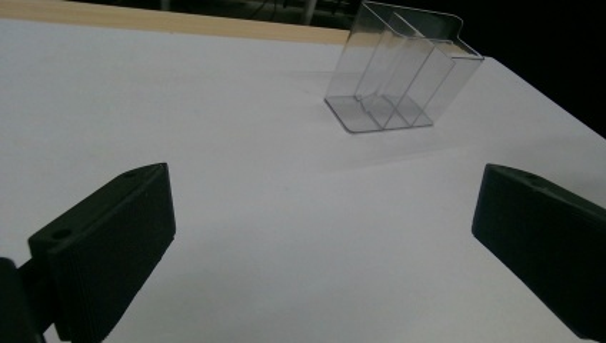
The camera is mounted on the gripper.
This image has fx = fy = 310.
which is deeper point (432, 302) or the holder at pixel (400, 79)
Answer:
The holder at pixel (400, 79)
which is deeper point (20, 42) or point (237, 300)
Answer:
Point (20, 42)
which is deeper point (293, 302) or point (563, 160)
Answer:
Point (563, 160)
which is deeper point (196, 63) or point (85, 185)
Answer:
Point (196, 63)
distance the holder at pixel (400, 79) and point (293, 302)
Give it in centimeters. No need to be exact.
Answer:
20 cm
